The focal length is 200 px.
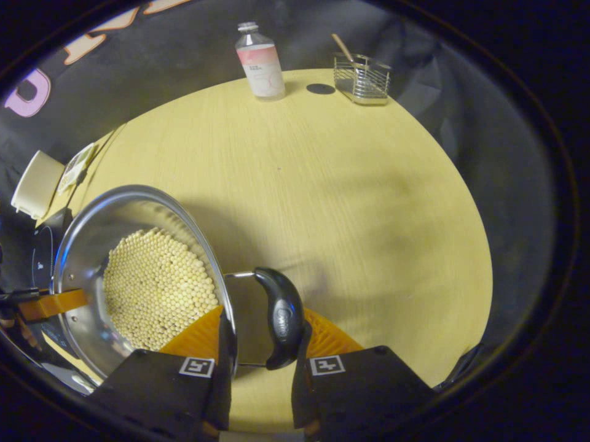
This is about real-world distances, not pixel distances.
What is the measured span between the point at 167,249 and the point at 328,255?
17.3 cm

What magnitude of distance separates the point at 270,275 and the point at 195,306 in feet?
0.346

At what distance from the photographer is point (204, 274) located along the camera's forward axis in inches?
6.67

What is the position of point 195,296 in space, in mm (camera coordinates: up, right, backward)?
(-84, -94, -161)

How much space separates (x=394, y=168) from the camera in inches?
9.01

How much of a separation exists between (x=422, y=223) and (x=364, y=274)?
0.101m

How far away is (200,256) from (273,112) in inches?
10.90

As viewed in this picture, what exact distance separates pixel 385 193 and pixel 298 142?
135mm

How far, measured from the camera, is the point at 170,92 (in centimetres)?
32.0

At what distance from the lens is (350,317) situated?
0.164m

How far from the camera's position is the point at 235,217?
209mm

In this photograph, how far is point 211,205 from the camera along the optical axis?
21.6cm

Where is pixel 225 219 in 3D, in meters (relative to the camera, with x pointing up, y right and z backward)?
(0.002, -0.077, -0.208)

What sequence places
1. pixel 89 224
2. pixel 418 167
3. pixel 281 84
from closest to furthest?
pixel 89 224, pixel 418 167, pixel 281 84

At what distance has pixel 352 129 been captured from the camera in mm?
259

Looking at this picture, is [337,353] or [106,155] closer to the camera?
[337,353]

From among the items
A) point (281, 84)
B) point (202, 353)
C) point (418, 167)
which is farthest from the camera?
point (281, 84)

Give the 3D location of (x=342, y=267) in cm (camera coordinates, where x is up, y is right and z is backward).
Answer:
(-5.0, 4.8, -18.4)

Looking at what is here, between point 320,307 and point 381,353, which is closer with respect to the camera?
point 381,353

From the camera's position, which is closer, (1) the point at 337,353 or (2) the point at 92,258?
(1) the point at 337,353

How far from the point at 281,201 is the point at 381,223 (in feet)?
0.371

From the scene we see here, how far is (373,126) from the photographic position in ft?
0.859

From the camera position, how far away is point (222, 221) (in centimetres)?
20.7
